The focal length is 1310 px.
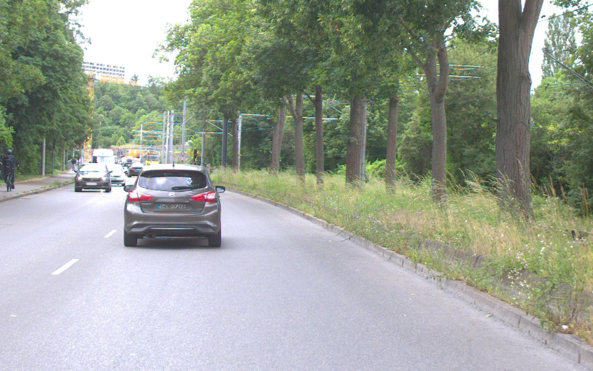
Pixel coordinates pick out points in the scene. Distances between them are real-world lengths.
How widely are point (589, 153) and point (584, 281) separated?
5091cm

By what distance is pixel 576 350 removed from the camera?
34.5 ft

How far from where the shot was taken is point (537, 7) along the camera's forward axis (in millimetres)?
24600

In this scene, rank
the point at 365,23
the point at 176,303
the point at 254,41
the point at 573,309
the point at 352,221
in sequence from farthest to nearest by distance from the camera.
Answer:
the point at 254,41, the point at 352,221, the point at 365,23, the point at 176,303, the point at 573,309

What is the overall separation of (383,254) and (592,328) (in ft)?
37.8

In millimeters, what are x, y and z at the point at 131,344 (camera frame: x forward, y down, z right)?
(10957, 1325, -1382)

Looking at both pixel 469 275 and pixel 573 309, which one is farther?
pixel 469 275

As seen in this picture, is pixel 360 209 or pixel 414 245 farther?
pixel 360 209

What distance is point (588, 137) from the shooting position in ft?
205

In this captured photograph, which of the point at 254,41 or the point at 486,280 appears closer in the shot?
the point at 486,280

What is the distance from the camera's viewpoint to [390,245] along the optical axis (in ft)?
75.0

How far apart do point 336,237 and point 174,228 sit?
216 inches

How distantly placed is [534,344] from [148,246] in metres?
13.0

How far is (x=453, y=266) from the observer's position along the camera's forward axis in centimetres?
1687

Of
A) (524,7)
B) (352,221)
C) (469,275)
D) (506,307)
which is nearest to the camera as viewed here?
(506,307)

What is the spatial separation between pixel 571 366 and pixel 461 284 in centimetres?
583

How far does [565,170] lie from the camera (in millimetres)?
68827

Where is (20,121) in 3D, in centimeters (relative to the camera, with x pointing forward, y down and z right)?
(7308, -358, -1549)

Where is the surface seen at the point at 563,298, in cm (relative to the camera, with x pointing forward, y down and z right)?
(1283, 110, 262)

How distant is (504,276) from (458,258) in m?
3.73

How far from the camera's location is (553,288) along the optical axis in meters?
11.2

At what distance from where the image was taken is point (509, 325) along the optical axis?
12592 mm

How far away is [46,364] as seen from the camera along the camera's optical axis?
986cm
